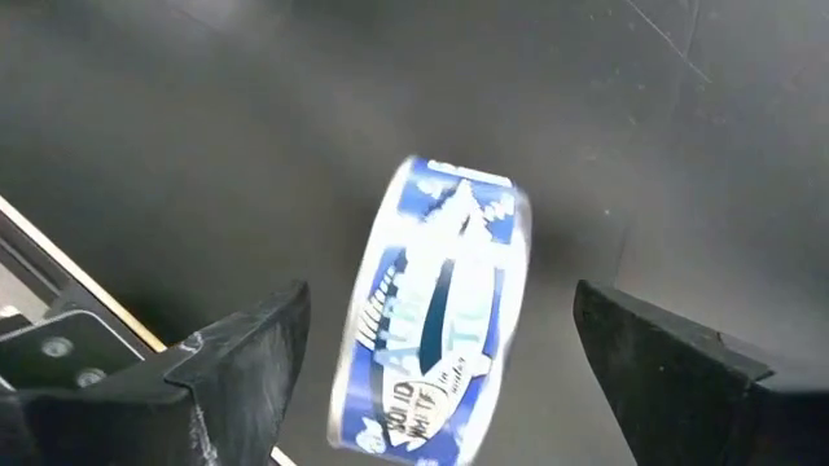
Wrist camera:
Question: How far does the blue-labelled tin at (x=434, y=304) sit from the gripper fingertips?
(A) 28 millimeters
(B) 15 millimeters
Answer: (A) 28 millimeters

